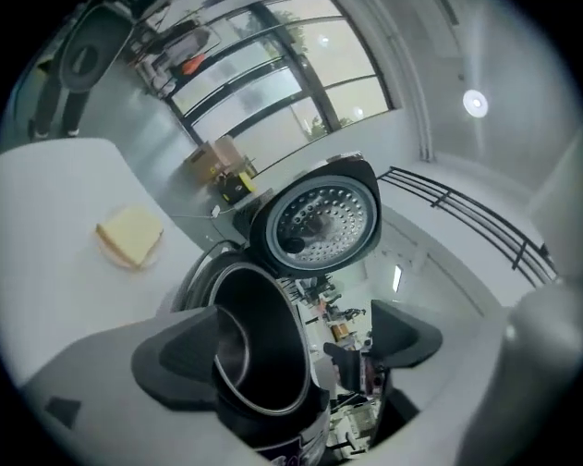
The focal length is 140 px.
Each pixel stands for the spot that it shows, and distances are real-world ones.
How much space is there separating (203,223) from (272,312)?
1649mm

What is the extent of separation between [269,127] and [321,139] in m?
1.054

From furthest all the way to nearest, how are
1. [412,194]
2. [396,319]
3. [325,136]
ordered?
[325,136] > [412,194] > [396,319]

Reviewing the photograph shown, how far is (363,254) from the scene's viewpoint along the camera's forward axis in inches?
13.25

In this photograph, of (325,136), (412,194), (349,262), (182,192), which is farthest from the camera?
(325,136)

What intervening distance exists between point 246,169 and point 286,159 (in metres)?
0.859

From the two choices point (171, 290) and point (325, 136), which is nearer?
point (171, 290)

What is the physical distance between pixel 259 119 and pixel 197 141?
1307mm

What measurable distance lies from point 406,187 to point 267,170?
2815 millimetres

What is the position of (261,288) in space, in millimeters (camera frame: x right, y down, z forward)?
(-68, 121, 292)

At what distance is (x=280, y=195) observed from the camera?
217mm

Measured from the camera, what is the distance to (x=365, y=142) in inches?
100.12

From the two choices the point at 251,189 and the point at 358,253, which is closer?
the point at 358,253

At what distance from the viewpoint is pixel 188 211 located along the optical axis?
4.551 feet

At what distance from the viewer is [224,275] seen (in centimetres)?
18.3

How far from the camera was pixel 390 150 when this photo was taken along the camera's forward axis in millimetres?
2636

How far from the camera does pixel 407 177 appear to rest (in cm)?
237.1

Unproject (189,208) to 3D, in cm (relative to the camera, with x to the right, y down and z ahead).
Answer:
(-120.4, -29.2, 143.6)

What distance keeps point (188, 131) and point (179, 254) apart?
3.206 m

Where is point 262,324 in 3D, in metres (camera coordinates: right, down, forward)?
(-0.070, 0.218, 0.295)

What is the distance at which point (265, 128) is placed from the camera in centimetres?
234.3

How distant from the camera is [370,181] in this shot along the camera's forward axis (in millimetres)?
215
